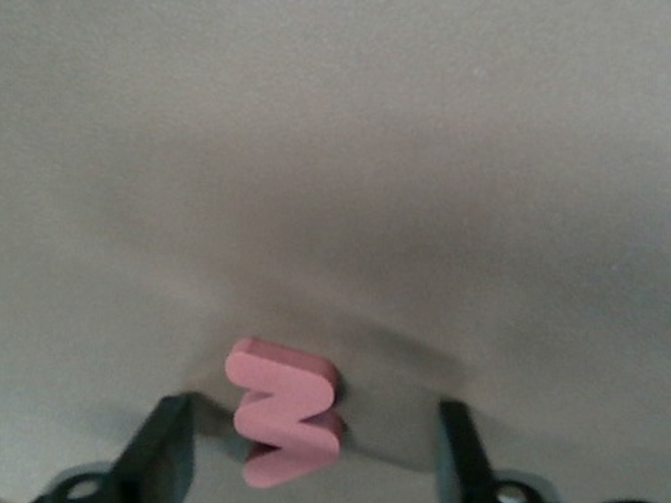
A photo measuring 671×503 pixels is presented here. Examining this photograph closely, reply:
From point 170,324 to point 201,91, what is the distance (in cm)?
5.6

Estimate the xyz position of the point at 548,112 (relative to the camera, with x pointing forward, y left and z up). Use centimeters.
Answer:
(12.9, -4.4, 2.9)

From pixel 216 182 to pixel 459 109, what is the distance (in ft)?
0.18

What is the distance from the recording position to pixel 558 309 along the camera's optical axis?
0.14 metres

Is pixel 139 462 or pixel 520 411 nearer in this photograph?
pixel 139 462

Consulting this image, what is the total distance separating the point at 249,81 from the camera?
0.13 m

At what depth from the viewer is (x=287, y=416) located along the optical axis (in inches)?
5.99

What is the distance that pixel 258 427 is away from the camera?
0.506 feet

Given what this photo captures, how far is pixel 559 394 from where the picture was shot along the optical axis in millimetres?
150

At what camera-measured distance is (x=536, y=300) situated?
143 mm

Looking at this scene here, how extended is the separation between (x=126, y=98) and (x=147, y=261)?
0.04m

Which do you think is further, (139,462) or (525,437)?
(525,437)

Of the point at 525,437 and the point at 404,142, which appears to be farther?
the point at 525,437

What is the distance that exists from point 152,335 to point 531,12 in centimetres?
11.2

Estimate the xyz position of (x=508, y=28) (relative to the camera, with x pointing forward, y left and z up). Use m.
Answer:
(0.125, -0.035, 0.045)

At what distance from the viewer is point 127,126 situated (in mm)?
140

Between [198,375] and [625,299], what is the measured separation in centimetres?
10.1

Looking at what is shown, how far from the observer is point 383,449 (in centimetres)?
16.0

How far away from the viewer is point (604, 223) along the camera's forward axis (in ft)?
0.45

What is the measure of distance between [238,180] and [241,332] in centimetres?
3.7

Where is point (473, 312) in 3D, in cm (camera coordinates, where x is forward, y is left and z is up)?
(14.6, -3.2, -1.4)
